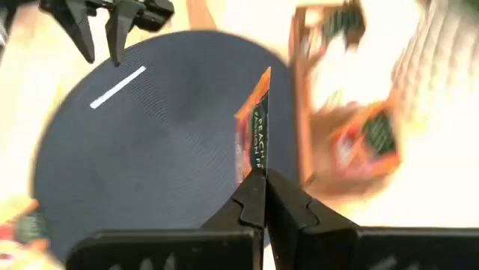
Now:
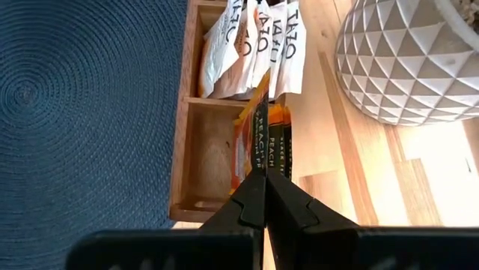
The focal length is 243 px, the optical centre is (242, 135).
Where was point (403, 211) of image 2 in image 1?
out of view
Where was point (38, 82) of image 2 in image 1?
[180, 123]
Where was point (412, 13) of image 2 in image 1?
[455, 24]
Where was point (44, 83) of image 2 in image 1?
[184, 123]
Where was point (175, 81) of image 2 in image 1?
[279, 111]
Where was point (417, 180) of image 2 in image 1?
out of view
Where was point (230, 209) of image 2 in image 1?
on the gripper
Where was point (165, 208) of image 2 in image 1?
hidden
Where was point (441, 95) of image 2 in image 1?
out of view
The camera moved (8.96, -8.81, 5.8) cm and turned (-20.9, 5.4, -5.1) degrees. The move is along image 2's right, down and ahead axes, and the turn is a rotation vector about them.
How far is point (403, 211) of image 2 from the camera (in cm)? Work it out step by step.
Same point in image 1: out of view, so can't triangulate
Depth ≈ 21.5 cm
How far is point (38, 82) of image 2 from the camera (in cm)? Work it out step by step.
Same point in image 1: (180, 123)
Lens distortion: small
With the camera's turn undone = (180, 123) rotated by (20.9, -5.4, 5.1) degrees = (153, 19)
Shift in x = 153 - 38 = 115 px
Pixels from centre = 153 - 242 = -89 px
Depth = (focal length × move right - pixels from centre × move ahead) / shift = (243 × 8.96 - (-89) × 5.8) / 115 = (2177.28 - (-516.2)) / 115 = 2693.48 / 115 = 23.4 cm
